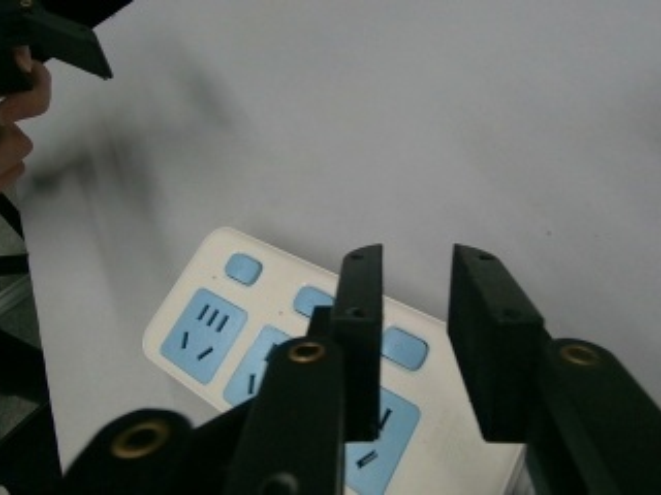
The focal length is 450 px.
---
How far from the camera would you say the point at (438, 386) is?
About 15.4 centimetres.
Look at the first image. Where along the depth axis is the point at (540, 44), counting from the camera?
About 23.4 centimetres.
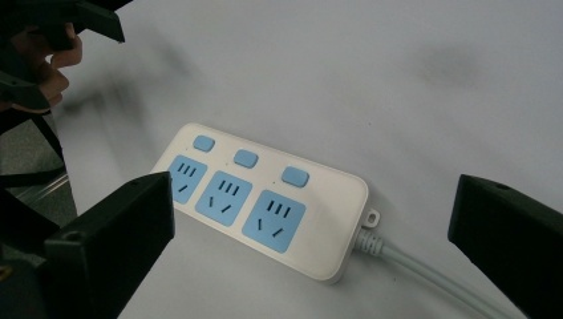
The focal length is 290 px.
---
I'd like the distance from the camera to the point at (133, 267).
About 7.1 centimetres.
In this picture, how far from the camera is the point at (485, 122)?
About 21.4 centimetres.
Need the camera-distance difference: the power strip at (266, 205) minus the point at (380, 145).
About -3.2 centimetres.
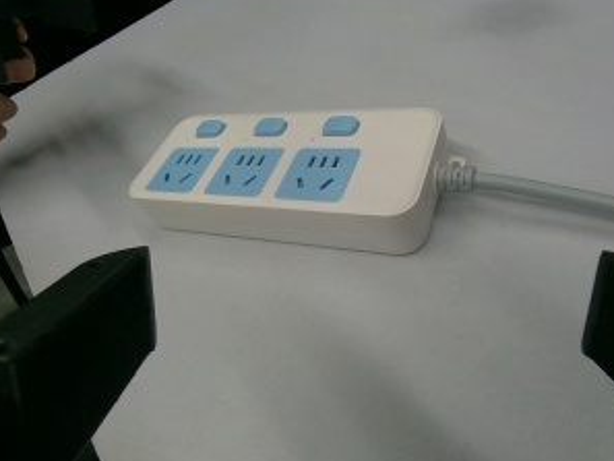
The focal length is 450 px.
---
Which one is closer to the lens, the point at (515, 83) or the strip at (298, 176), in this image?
The strip at (298, 176).
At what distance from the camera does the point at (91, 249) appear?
About 28.2 centimetres.
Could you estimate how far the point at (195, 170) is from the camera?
About 24.4 centimetres.
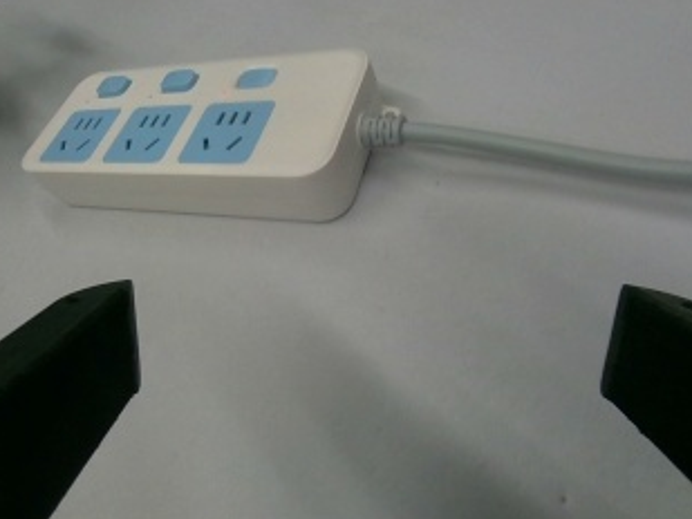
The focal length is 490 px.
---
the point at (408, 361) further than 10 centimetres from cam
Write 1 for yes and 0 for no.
1
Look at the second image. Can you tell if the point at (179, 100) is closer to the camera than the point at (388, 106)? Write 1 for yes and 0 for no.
0
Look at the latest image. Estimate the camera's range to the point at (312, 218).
About 18.9 centimetres.
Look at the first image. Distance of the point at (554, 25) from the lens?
About 23.5 centimetres.
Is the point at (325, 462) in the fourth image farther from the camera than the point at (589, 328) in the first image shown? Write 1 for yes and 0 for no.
0
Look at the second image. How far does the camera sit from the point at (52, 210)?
About 115.4 centimetres.
